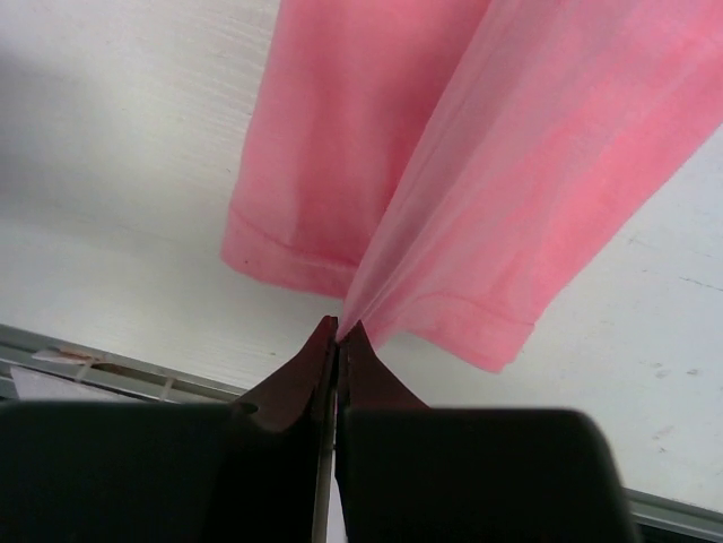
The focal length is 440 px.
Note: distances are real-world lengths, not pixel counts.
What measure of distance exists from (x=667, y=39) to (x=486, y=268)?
0.10 metres

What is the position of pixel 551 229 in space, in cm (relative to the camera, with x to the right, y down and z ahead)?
(8.3, -2.1, 19.2)

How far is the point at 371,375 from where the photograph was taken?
0.308ft

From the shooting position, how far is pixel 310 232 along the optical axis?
0.20 metres

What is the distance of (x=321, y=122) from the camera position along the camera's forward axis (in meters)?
0.17

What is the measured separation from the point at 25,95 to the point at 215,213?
8.7cm

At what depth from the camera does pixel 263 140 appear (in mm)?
182

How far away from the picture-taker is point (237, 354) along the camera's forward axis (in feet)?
0.84

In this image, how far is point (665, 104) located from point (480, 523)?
18.5 centimetres

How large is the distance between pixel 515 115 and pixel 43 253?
0.24 meters

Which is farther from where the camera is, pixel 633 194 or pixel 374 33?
pixel 633 194

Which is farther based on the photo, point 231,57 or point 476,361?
point 476,361

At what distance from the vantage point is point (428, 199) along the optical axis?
0.18 m

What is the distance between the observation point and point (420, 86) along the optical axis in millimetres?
164

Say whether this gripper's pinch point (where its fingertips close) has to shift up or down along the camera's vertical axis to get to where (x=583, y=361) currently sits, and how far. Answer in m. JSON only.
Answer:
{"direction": "down", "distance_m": 0.028}

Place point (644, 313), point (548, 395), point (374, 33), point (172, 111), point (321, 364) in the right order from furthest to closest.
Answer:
point (548, 395), point (644, 313), point (172, 111), point (374, 33), point (321, 364)

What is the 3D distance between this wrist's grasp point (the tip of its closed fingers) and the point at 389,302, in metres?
0.06

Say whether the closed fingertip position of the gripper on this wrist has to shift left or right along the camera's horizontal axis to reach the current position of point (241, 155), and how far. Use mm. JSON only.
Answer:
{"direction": "left", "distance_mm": 45}

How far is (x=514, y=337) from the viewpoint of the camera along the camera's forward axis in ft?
0.75

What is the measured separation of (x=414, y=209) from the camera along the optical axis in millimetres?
183

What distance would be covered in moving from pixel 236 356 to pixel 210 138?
0.419ft

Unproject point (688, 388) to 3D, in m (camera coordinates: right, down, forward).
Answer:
(0.182, 0.061, 0.243)

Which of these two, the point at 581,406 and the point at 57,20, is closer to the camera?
the point at 57,20

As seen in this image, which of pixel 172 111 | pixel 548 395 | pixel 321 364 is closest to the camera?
pixel 321 364

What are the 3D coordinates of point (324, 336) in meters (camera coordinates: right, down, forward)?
(-0.010, 0.016, 0.121)

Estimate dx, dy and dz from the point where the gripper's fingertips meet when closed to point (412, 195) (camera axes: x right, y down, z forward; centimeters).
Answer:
(2.7, -5.0, 3.1)

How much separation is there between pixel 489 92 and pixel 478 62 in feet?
0.04
